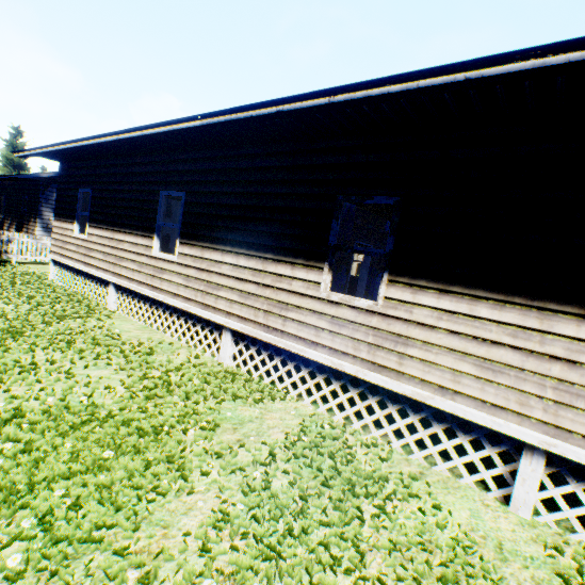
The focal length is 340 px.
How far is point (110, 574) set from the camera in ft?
7.92

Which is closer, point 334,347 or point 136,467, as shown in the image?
point 136,467

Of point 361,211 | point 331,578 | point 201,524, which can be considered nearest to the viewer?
point 331,578

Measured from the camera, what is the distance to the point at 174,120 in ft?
18.7

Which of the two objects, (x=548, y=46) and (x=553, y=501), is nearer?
(x=548, y=46)

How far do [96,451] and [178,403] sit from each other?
148 cm

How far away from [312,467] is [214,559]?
161cm

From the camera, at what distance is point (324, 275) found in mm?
5426

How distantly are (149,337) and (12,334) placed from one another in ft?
8.39

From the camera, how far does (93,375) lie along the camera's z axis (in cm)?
538

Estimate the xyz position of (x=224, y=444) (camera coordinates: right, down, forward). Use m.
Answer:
(-0.83, 1.83, 4.11)

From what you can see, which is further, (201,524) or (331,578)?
(201,524)

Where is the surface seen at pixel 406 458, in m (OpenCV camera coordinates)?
(1.52, 2.22, 4.67)

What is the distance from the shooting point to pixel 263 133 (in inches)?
227

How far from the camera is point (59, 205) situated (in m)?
12.2

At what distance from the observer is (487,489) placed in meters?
4.30

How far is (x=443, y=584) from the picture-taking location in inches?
113

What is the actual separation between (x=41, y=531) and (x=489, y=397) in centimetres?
457

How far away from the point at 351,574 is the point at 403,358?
8.41ft

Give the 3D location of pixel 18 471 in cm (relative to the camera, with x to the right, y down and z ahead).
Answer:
(-257, 167, 311)

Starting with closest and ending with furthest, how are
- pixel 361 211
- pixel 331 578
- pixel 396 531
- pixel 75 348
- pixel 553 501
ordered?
pixel 331 578
pixel 396 531
pixel 553 501
pixel 75 348
pixel 361 211

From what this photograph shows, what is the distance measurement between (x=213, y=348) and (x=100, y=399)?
8.59ft

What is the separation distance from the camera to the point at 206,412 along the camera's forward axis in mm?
4848
